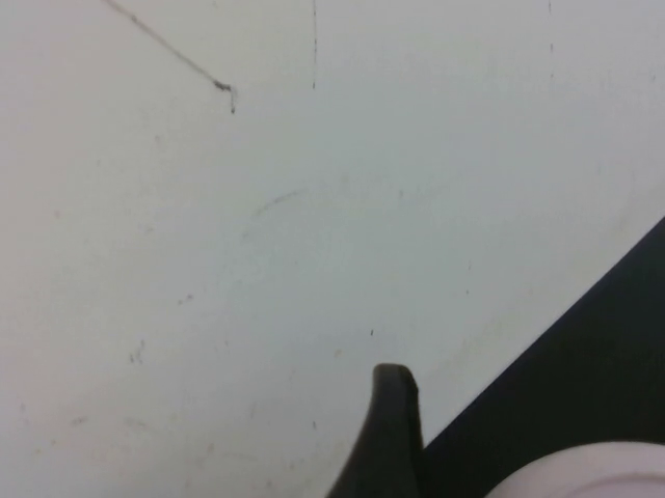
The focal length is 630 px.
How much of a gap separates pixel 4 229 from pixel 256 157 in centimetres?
6.9

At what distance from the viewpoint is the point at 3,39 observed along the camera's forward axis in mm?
157

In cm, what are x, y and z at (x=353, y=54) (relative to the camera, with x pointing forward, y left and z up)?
(19.8, -0.6, 6.3)

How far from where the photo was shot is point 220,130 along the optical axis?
0.181 metres

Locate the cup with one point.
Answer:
(593, 472)

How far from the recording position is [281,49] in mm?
187

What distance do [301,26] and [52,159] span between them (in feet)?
0.264

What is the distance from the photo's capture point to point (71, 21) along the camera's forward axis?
6.41 inches

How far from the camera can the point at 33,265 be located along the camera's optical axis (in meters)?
0.166

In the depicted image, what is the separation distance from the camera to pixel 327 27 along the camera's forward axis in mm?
193

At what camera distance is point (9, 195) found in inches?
6.35

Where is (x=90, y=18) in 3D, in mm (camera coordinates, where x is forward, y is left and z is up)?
(164, 63, 61)

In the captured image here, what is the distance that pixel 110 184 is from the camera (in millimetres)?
171

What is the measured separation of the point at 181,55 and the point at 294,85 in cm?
3.4

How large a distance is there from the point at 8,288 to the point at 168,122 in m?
0.060
